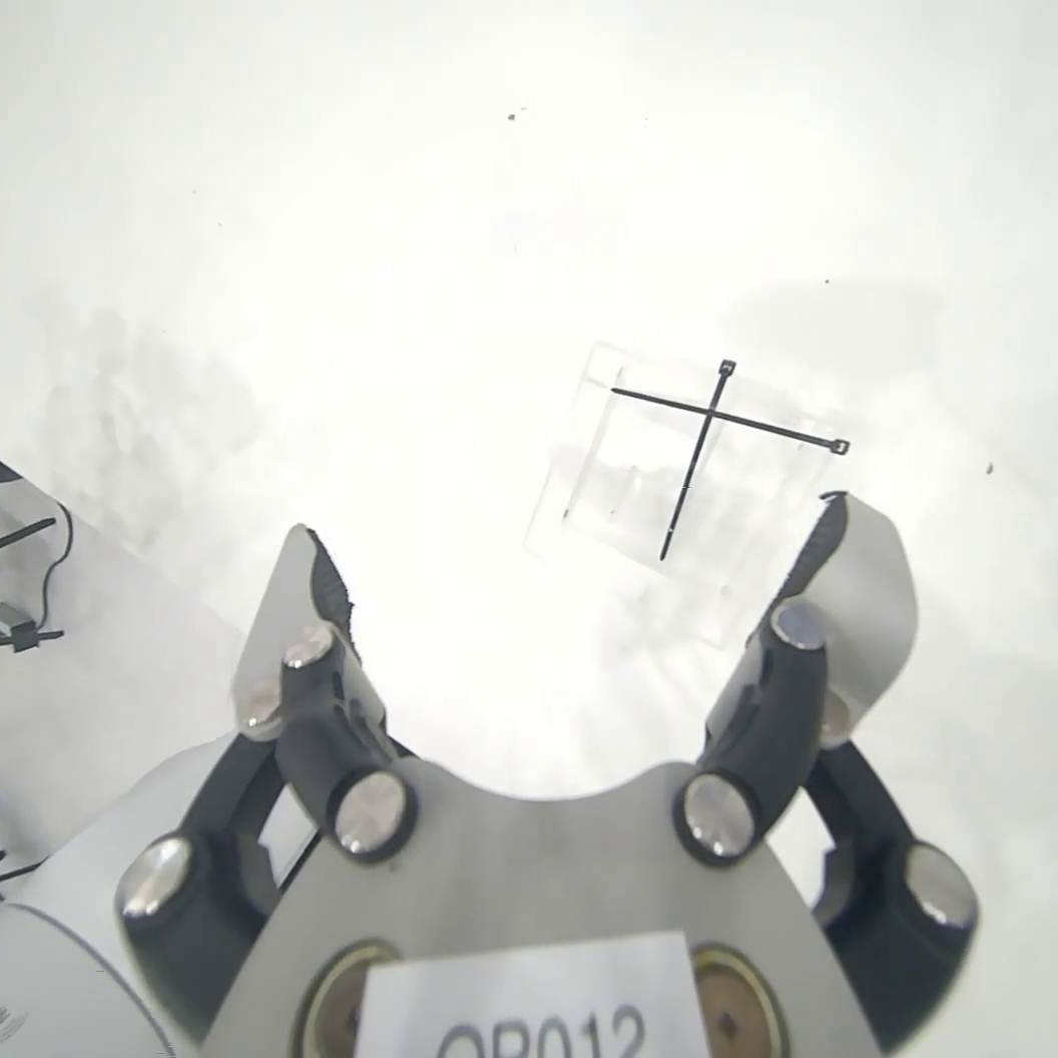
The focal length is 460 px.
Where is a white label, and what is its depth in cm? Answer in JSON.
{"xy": [621, 997], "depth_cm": 4.4}
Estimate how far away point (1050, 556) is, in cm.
16.9
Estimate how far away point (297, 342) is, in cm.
26.9
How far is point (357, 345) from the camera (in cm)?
25.5
